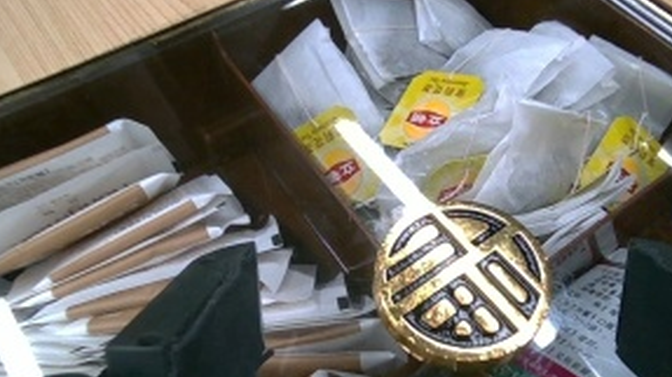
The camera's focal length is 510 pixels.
Determine whether the gold medallion is wider than 0.55 inches. (yes/no) -> Yes.
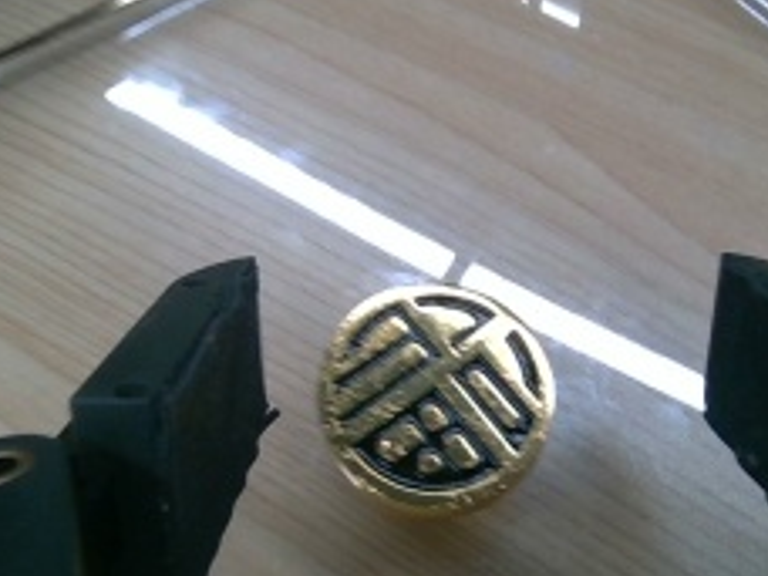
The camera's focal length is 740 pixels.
Determine whether the gold knob is wider than 2.3 inches. (yes/no) -> No.
